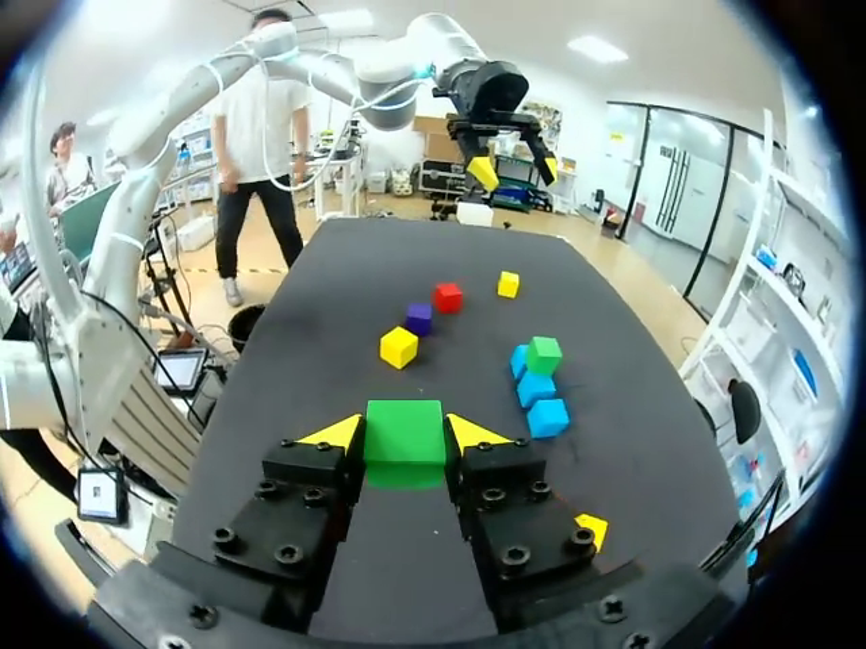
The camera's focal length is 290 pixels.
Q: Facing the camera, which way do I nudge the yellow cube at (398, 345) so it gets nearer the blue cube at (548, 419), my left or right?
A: left
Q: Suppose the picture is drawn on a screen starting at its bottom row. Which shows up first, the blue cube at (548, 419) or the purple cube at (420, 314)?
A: the blue cube
